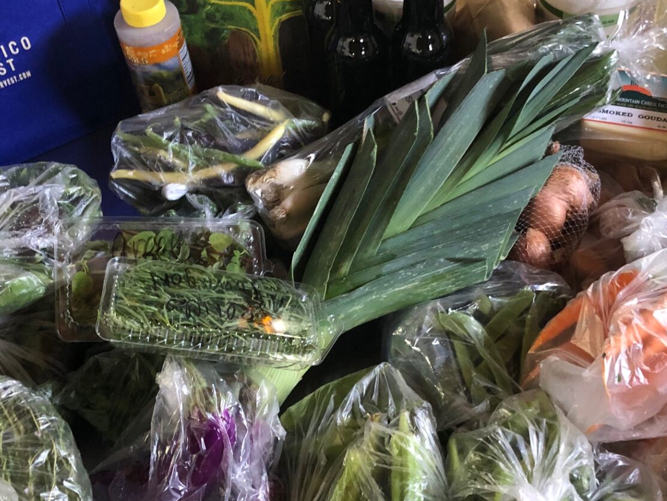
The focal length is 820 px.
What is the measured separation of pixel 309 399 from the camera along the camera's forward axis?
0.82 metres

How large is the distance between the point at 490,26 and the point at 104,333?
66cm

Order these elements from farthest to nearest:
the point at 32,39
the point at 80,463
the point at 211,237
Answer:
the point at 32,39 → the point at 211,237 → the point at 80,463

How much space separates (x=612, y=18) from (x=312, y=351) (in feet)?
1.90

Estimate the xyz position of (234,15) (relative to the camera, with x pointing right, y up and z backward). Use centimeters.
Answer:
(-12, 29, -103)

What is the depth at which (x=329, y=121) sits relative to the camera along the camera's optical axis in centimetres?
99

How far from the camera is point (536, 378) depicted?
79cm

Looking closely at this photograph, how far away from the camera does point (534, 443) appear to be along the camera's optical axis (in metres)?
0.70

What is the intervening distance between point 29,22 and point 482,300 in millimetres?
612

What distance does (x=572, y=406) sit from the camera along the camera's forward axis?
736 mm

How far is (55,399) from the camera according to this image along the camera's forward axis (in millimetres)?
810

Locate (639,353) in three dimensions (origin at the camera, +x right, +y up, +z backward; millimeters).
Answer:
(269, -91, -716)

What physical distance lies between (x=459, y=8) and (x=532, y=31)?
22 cm

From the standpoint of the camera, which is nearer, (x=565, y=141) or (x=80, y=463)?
(x=80, y=463)

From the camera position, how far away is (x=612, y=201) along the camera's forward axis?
3.12ft

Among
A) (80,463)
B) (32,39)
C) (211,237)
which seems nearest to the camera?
(80,463)

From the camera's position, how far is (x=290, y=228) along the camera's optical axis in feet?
2.91

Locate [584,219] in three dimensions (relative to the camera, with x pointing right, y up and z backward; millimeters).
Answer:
(289, 36, -940)

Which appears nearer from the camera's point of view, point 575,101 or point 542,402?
point 542,402

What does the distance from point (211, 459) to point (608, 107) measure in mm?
642

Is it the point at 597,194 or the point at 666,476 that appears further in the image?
the point at 597,194

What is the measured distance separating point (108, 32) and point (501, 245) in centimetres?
57

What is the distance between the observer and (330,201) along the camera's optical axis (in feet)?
2.79
